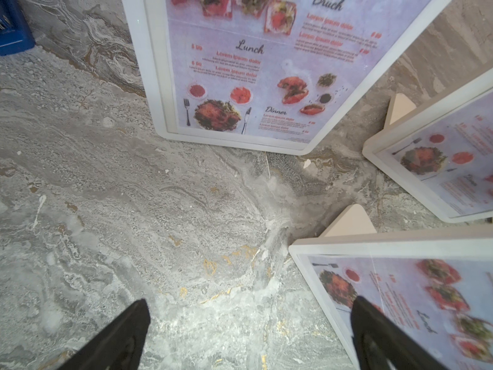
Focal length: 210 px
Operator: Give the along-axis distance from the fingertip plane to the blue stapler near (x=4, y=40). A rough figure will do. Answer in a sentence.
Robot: The gripper's remaining advance to be level with the blue stapler near (x=4, y=40) is 0.15 meters.
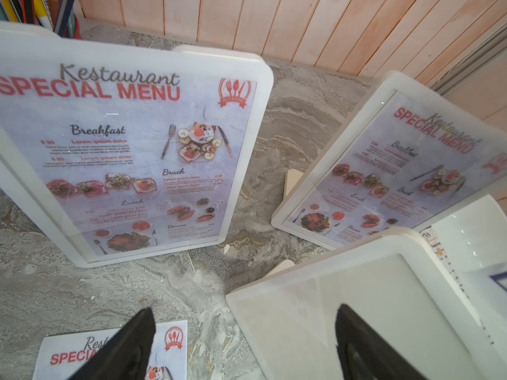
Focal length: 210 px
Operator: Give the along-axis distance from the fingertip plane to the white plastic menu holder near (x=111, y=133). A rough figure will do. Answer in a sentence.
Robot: The gripper's remaining advance to be level with the white plastic menu holder near (x=111, y=133) is 0.07 meters.
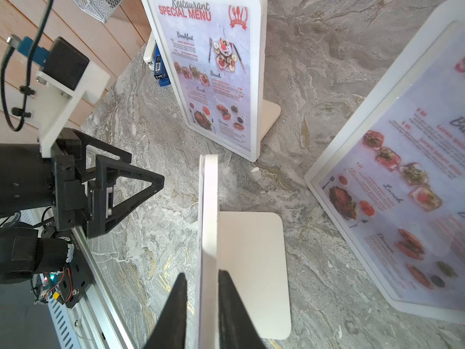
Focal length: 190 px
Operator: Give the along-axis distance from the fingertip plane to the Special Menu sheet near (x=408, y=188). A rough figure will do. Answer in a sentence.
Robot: The gripper's remaining advance to be level with the Special Menu sheet near (x=408, y=188) is 0.07 meters.
